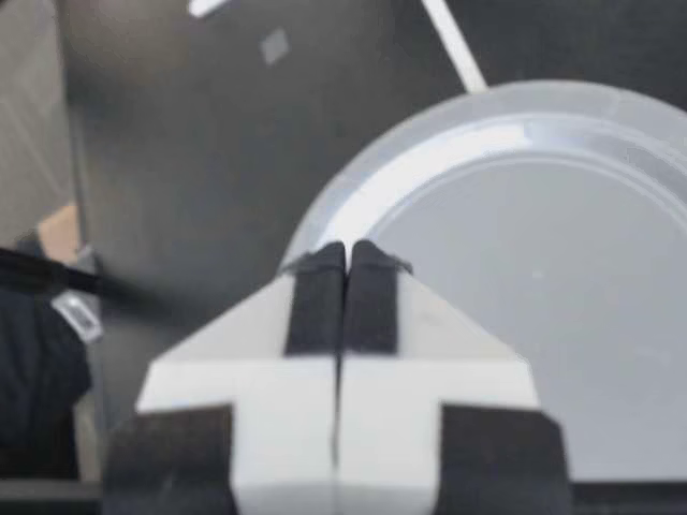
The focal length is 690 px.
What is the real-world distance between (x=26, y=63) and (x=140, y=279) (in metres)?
2.393

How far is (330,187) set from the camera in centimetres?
38.8

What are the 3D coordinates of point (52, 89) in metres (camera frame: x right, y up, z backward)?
(-0.995, 0.616, -2.364)

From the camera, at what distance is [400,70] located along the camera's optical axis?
0.403 m

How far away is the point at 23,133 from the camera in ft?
7.849

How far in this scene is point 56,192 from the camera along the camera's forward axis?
7.163 feet

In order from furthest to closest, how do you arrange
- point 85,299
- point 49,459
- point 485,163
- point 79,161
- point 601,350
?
point 49,459 > point 79,161 > point 85,299 > point 485,163 > point 601,350

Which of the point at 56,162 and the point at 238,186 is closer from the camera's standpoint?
the point at 238,186

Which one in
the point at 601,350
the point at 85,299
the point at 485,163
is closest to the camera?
the point at 601,350

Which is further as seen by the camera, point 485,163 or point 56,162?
point 56,162

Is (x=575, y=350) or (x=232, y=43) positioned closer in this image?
(x=575, y=350)

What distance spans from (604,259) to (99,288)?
0.369 metres

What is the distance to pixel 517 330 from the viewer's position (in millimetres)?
318

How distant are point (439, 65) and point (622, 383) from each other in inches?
7.94

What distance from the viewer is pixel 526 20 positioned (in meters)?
0.361

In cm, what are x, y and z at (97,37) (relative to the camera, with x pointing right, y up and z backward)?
(-22.2, 21.1, -62.4)

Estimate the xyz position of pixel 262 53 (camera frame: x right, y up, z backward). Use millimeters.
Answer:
(-54, 151, -481)

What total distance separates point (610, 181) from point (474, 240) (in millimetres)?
69

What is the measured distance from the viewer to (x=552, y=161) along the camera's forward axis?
32.9 centimetres

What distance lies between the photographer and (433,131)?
363 millimetres

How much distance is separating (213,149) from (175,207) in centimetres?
5.0

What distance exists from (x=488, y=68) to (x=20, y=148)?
235.2 centimetres

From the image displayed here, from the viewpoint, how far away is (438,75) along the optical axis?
1.266 ft
